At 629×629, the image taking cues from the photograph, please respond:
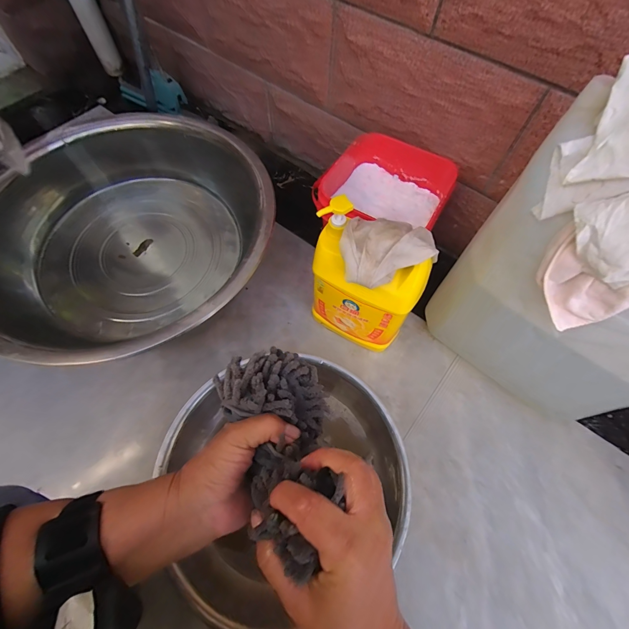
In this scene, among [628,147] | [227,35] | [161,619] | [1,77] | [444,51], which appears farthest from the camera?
[1,77]

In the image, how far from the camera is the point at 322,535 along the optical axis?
7.39 inches

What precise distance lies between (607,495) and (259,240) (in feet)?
2.618

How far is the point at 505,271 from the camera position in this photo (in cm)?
43.7

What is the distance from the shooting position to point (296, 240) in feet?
2.643

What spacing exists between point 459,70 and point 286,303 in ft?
1.747

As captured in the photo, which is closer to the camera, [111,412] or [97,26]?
[111,412]

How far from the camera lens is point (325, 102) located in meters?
0.737

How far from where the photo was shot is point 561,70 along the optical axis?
45.0 centimetres

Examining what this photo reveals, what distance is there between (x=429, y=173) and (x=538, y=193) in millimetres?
356

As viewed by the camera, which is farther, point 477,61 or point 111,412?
point 111,412

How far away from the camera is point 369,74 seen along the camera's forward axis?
0.622m

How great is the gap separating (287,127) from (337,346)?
23.81 inches

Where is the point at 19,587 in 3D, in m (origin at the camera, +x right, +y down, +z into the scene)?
(-0.177, 0.164, 0.193)

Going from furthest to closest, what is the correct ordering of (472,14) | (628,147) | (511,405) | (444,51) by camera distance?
(511,405) > (444,51) > (472,14) > (628,147)

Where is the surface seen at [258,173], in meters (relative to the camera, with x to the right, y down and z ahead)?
(-0.115, -0.293, 0.664)

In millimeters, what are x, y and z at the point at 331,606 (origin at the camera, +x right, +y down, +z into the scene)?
(10, 169, 186)

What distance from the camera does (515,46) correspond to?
46.3 cm

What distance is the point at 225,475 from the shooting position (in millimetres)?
242

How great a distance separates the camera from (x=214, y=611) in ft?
1.396

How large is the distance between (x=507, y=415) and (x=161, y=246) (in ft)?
2.649

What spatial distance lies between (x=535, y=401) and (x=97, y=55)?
1.576 meters

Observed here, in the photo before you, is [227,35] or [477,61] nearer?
[477,61]
